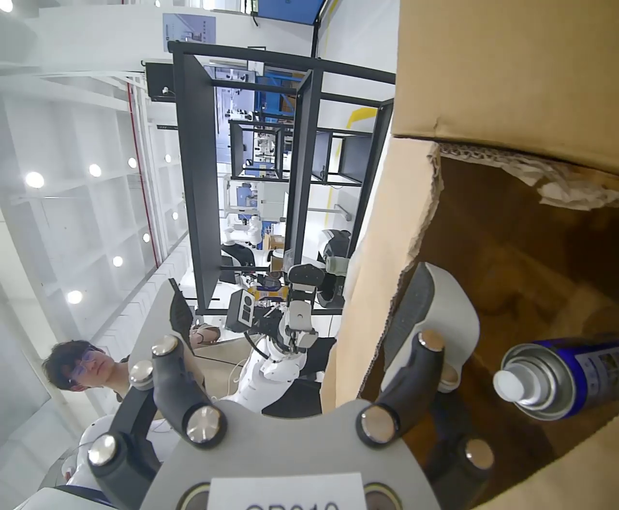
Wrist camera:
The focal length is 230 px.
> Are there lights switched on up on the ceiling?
Yes, several are lit.
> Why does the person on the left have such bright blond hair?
The person's hair is actually dark, not blond.
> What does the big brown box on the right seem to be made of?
Corrugated cardboard
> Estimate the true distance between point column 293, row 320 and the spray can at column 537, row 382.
300 millimeters
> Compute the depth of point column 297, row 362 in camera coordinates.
457 millimeters
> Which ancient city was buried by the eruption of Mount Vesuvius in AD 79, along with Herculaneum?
Pompeii
